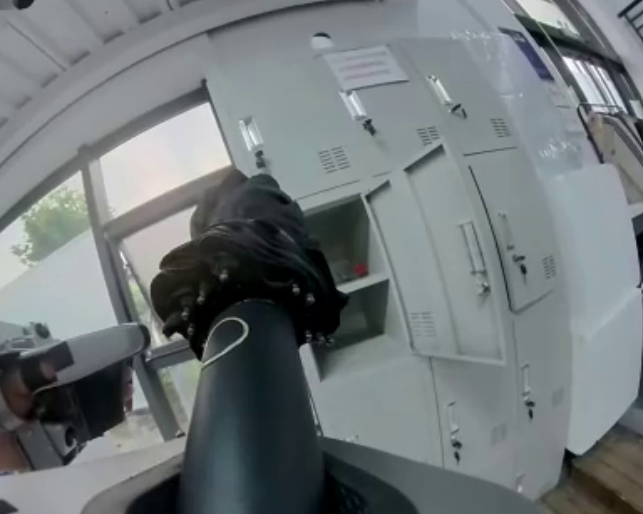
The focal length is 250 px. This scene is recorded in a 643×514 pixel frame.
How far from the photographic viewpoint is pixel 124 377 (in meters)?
0.16

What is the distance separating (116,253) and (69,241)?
1.513ft

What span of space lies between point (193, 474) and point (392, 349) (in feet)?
2.42

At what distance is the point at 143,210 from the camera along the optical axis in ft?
4.16

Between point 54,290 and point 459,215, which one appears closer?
point 459,215

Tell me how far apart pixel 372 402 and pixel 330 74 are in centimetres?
93.8

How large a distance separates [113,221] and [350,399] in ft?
5.28

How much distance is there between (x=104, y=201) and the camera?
4.247ft

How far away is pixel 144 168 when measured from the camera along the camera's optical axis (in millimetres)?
1392

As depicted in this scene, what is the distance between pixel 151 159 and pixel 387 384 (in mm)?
1794

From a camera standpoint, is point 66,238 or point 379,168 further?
point 66,238

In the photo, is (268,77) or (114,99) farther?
(114,99)

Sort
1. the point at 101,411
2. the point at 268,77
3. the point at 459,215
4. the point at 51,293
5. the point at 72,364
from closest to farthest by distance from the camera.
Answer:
1. the point at 72,364
2. the point at 101,411
3. the point at 459,215
4. the point at 268,77
5. the point at 51,293

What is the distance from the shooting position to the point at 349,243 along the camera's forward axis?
0.99 m

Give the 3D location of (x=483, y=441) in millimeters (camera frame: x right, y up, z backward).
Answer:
(543, -540, -630)

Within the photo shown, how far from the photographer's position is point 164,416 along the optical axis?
1120mm

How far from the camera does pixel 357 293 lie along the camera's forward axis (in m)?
1.06

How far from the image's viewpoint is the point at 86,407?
133 mm

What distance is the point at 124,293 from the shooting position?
3.960 feet

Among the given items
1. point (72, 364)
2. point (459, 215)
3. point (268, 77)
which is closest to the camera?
point (72, 364)

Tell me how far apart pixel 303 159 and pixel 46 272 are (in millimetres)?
1993

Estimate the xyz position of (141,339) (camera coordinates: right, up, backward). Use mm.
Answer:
(-143, -63, -162)

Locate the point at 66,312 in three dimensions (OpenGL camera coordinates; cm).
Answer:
(-171.5, -31.1, -114.4)
